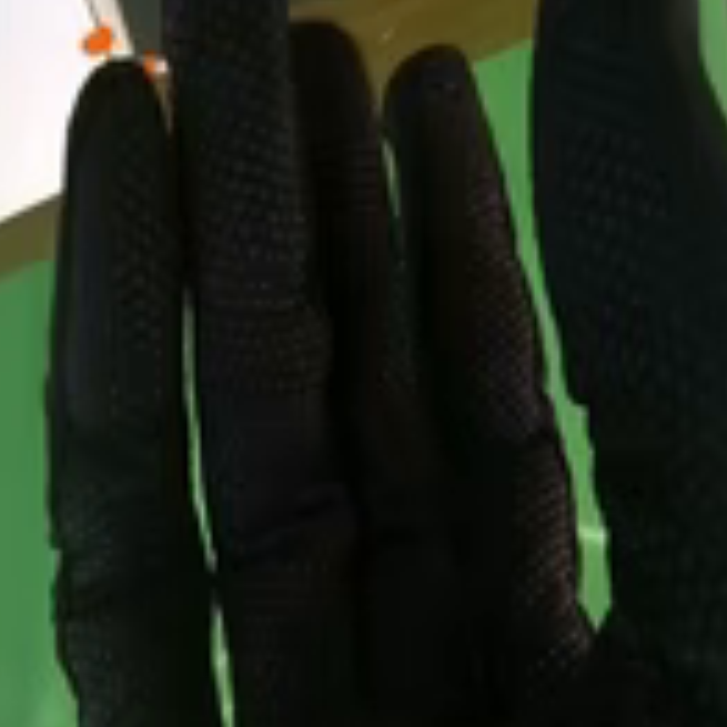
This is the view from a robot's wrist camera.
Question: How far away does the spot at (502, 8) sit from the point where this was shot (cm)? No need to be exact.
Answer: ~38 centimetres

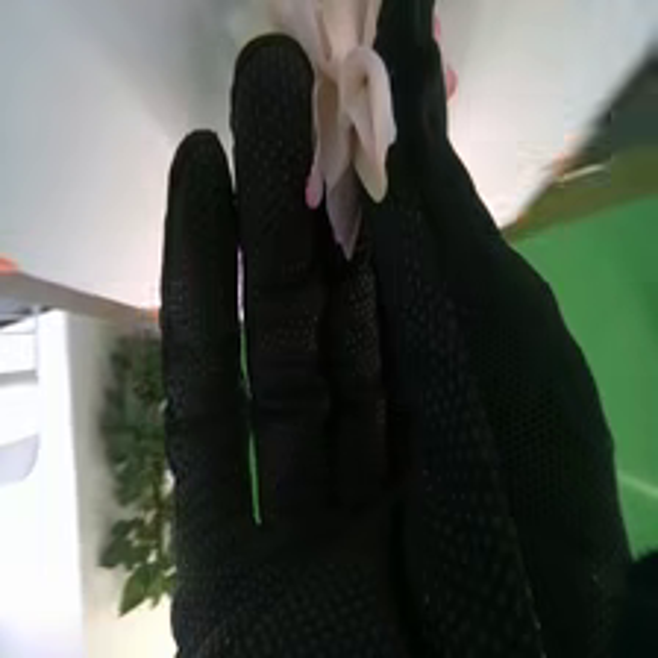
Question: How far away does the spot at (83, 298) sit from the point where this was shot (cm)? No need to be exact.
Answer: ~20 centimetres

